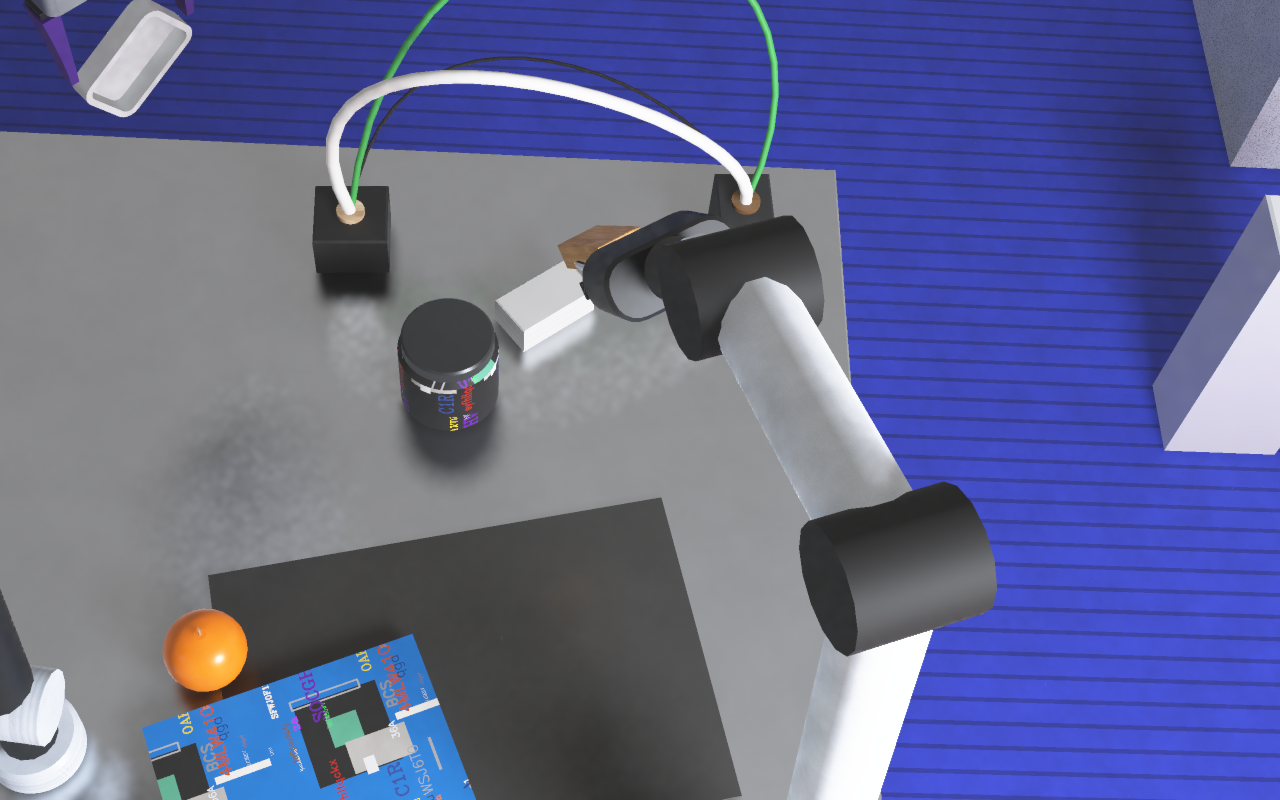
(1) The tray near (132, 57) vs the block near (542, 306), which is nearer the lens?
[a] the tray
[b] the block
Solution: [a]
(2) closer to camera: the point at (328, 263) or the point at (567, 756)?
[a] the point at (328, 263)
[b] the point at (567, 756)
Solution: [b]
(3) Which is the far one, the point at (346, 678) or the point at (828, 319)?
[a] the point at (346, 678)
[b] the point at (828, 319)
Solution: [b]
(4) Taking depth into account, what's the distance between the tray near (132, 57) and the block near (542, 306)?
[a] 2.9 feet
[b] 0.7 feet
[c] 1.4 feet
Solution: [c]
(5) How far apart, point to point, are the jar near (448, 364) and the point at (828, 319)?
[a] 3.0 feet
[b] 1.3 feet
[c] 4.7 feet
[d] 2.0 feet
Solution: [b]
(6) Where along the depth axis is the jar near (448, 364), counting from the camera?
[a] 7.6 feet
[b] 2.2 feet
[c] 3.3 feet
[d] 5.0 feet
Solution: [d]
(7) What depth does the camera see the point at (1078, 209) at?
[a] 16.7 feet
[b] 29.2 feet
[c] 9.5 feet
[d] 51.2 feet
Solution: [c]
